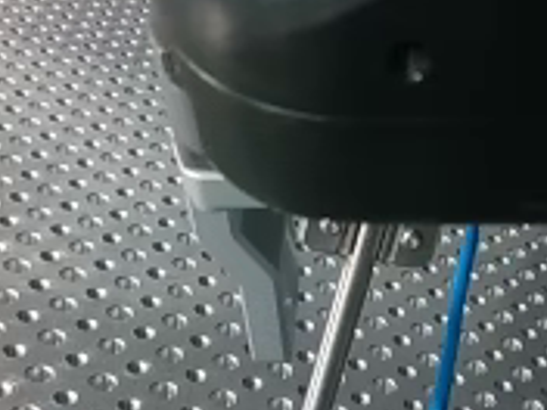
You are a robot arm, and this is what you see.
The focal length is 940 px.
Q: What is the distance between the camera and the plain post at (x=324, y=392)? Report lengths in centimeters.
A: Around 24.5cm
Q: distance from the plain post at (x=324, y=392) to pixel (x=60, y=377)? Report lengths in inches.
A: Around 4.5in
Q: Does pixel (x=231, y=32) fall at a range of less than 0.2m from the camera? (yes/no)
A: Yes
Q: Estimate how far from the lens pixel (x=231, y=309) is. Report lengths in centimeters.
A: Around 37.2cm
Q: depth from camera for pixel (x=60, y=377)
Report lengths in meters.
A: Around 0.321m
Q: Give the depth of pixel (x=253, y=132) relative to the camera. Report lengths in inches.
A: Around 3.8in
